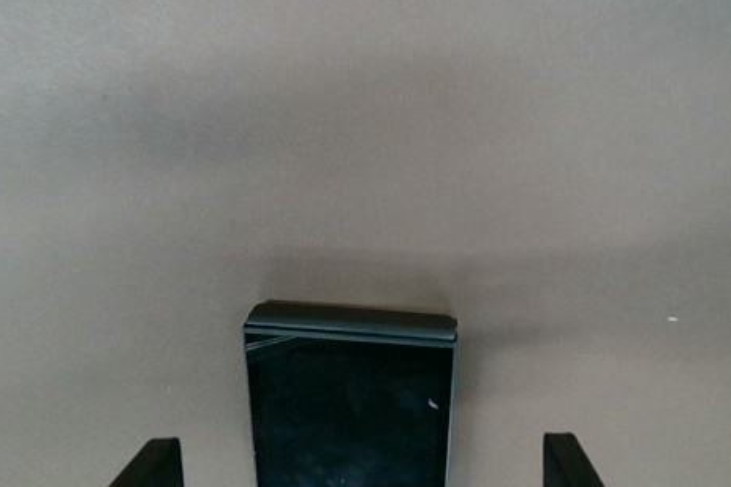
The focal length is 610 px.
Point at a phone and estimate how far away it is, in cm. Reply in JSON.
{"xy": [348, 383], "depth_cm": 20.4}
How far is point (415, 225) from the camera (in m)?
0.20
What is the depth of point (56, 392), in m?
0.24
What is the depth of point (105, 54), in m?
0.19
